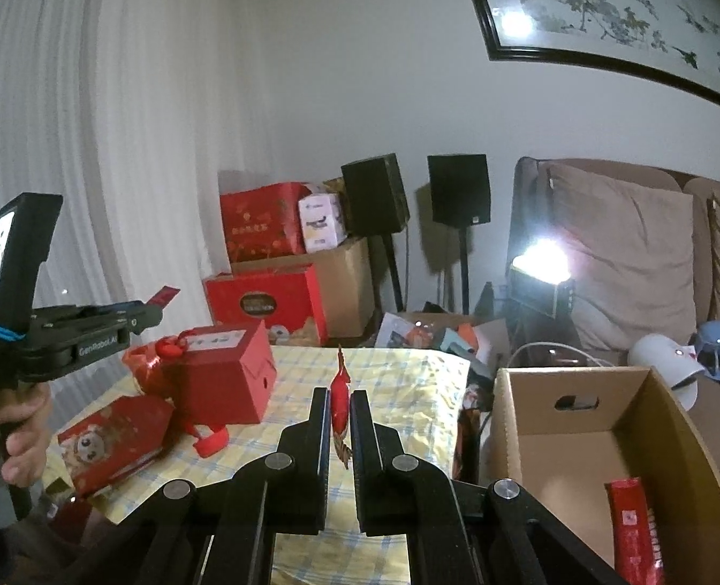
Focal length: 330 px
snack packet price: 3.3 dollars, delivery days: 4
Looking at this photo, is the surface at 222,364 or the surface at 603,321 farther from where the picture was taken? the surface at 603,321
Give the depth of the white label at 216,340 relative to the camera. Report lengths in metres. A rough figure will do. roughly 0.40 m
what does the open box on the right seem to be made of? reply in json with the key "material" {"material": "cardboard"}
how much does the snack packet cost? the snack packet costs 3.3 dollars.
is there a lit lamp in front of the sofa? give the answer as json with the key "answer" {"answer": "yes"}
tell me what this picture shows a gripper holds a small red wrapped item over a table with a checked cloth, with red gift boxes on the left, an open box on the right, and speakers and a sofa behind.
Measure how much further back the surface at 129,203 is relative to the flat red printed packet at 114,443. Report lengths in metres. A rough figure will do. roughly 0.28 m
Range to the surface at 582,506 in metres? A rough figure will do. roughly 0.25 m
